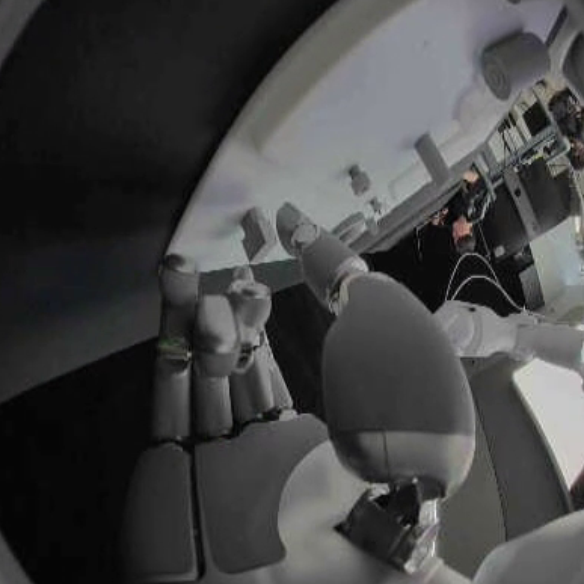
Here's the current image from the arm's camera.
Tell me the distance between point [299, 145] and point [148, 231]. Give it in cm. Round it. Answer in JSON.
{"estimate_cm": 9}
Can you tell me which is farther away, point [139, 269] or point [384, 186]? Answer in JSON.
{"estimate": "point [384, 186]"}
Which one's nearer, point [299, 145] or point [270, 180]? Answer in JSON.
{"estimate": "point [299, 145]"}
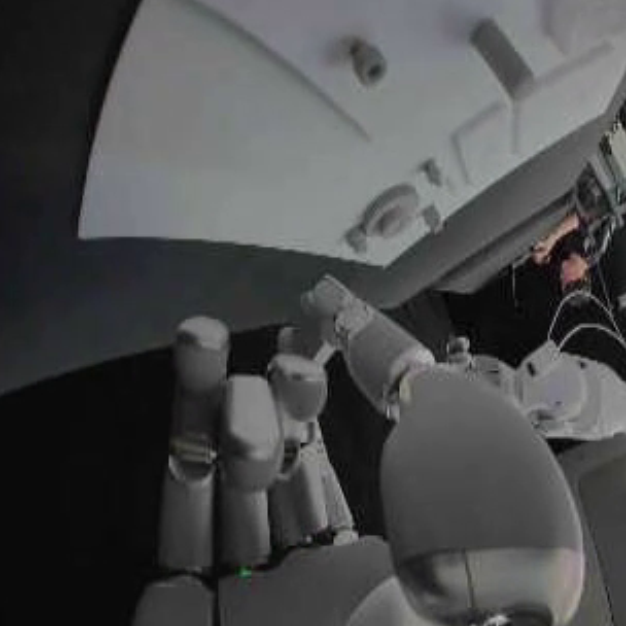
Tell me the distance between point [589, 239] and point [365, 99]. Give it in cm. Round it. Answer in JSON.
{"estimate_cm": 162}
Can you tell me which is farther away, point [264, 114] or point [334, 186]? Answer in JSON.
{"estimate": "point [334, 186]"}
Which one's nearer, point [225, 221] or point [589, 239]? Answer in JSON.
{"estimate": "point [225, 221]"}
